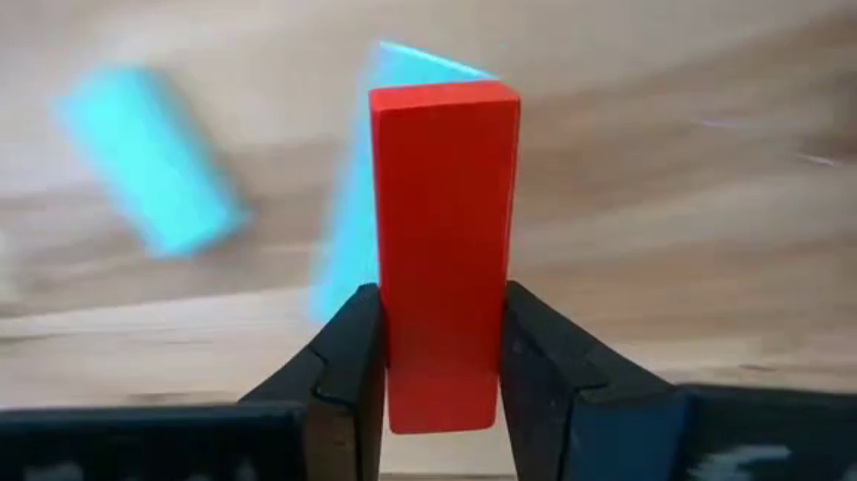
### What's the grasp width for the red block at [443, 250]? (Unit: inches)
It's about 0.9 inches across.

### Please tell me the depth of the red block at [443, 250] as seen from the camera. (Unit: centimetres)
About 8.6 centimetres.

